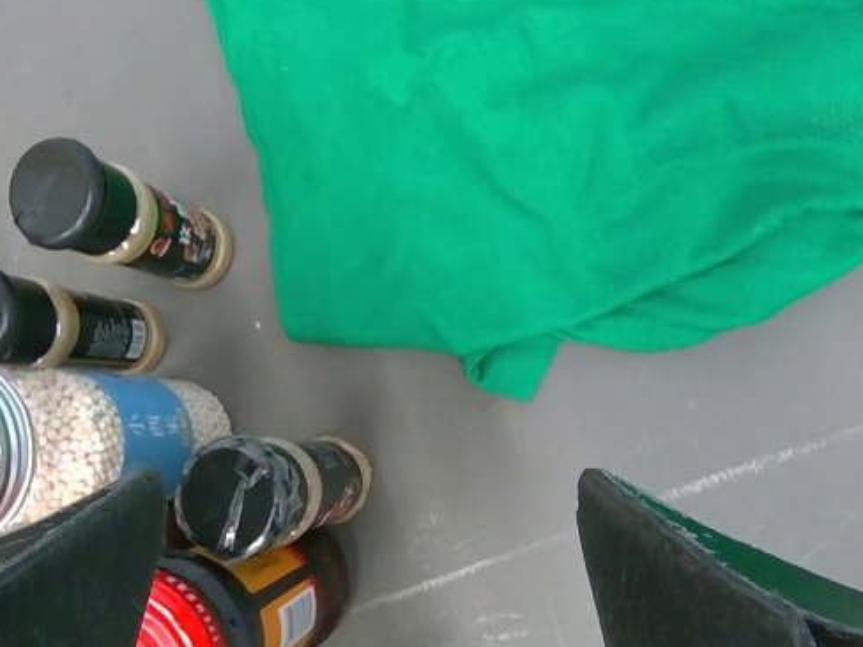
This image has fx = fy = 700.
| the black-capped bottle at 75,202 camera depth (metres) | 0.248 |
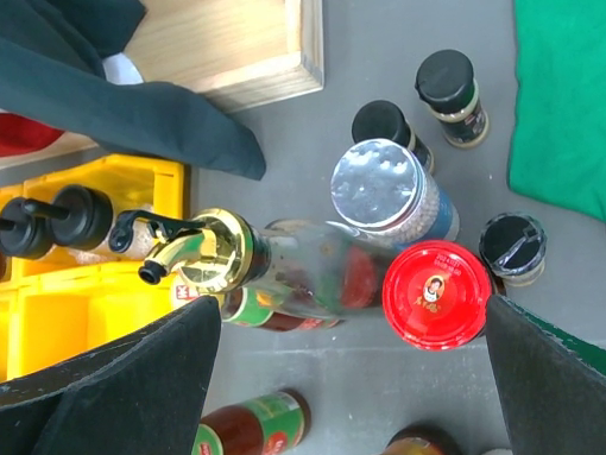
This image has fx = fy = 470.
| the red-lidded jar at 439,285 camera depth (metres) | 0.276 |
